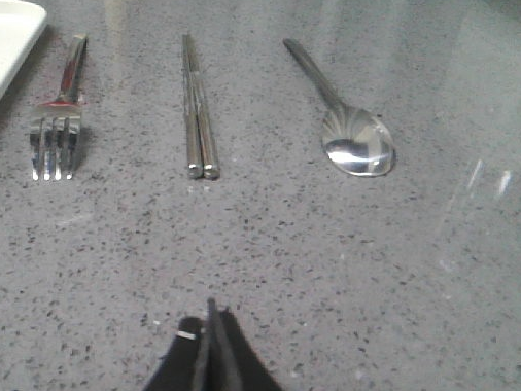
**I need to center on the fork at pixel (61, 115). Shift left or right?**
left

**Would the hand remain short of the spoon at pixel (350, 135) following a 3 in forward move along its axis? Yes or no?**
yes

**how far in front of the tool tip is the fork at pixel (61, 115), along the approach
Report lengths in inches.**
~6.0 in

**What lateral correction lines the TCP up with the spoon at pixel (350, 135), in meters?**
0.076 m right

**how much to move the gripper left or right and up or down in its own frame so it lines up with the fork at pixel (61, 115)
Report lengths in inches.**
2.8 in left, 1.2 in up

